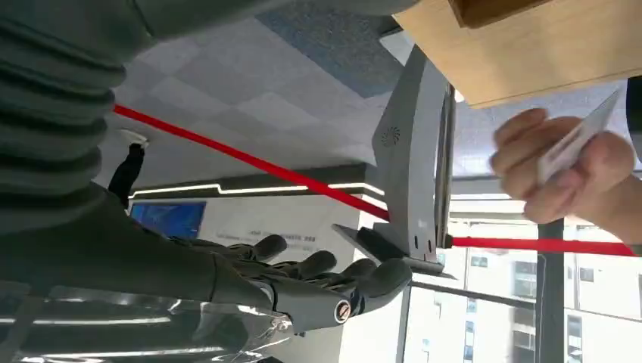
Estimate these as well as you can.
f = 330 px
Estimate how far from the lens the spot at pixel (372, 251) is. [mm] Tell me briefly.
The distance between the lens and the spot at pixel (372, 251) is 1118 millimetres.

